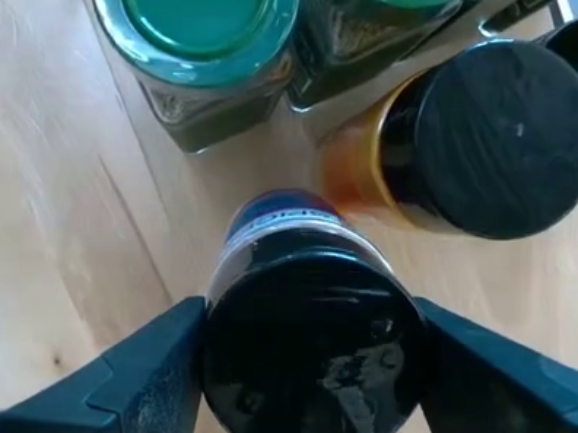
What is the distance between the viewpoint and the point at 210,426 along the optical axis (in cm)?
25.4

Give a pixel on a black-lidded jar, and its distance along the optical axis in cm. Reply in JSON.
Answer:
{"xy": [311, 341], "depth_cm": 8.6}

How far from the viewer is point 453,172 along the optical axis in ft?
0.346

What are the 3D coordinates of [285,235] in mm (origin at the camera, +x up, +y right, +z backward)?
(-4, -1, -101)

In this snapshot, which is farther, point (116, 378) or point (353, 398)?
point (353, 398)

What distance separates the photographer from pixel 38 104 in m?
0.237

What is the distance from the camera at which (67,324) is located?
0.794 ft

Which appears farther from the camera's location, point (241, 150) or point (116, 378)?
point (241, 150)

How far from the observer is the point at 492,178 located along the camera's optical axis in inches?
4.17

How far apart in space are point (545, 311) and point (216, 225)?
16.2 centimetres

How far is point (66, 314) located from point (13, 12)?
0.513 ft

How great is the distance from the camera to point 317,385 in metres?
0.087

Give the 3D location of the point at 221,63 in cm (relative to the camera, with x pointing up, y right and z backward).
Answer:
(3.2, -1.5, -10.1)

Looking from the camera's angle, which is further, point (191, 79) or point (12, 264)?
point (12, 264)

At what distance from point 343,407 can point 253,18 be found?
0.267ft

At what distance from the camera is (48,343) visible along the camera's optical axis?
24.1 centimetres

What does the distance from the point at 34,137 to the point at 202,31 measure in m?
0.177

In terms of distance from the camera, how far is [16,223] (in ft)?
0.778
